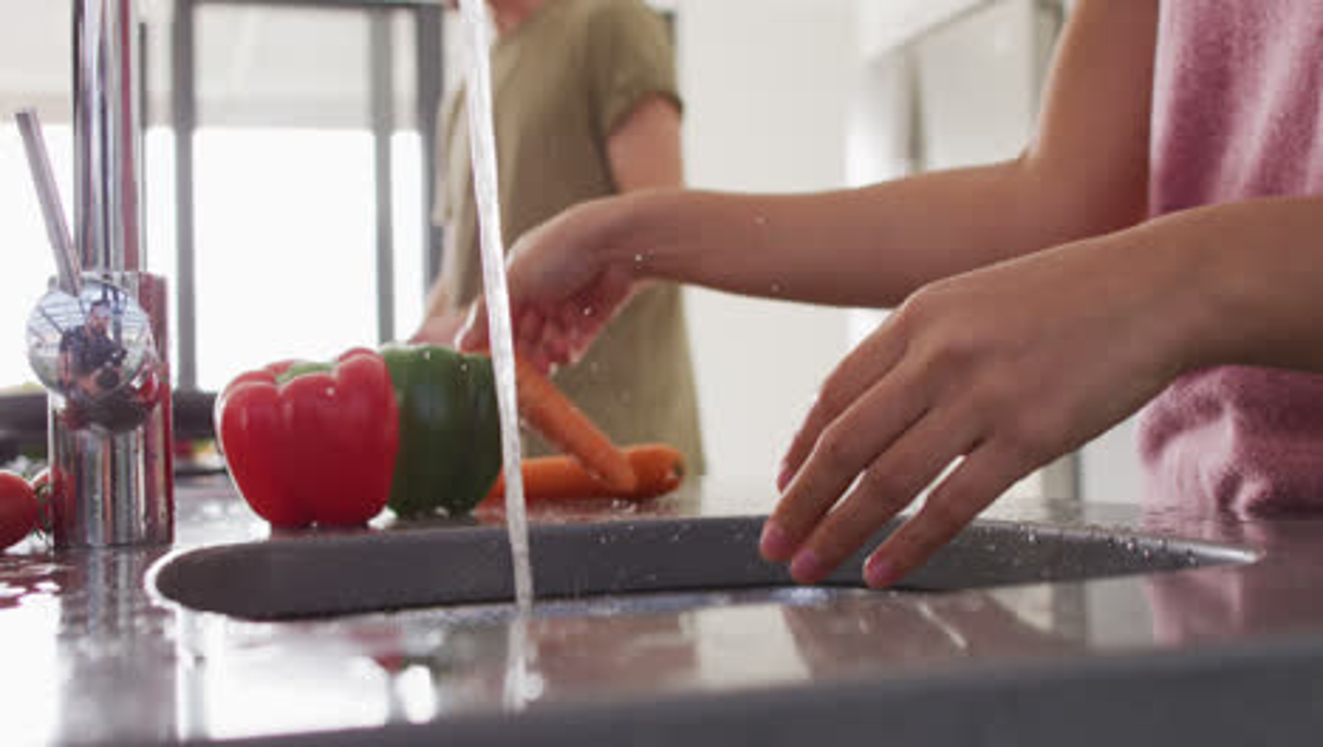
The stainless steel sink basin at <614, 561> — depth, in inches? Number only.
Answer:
37
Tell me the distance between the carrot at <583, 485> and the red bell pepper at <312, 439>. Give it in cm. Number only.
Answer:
18
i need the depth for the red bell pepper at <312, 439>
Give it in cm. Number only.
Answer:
97
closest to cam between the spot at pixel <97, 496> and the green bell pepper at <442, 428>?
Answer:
spot at pixel <97, 496>
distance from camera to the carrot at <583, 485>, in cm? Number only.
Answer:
111
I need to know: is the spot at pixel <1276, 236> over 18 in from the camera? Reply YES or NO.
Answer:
YES.
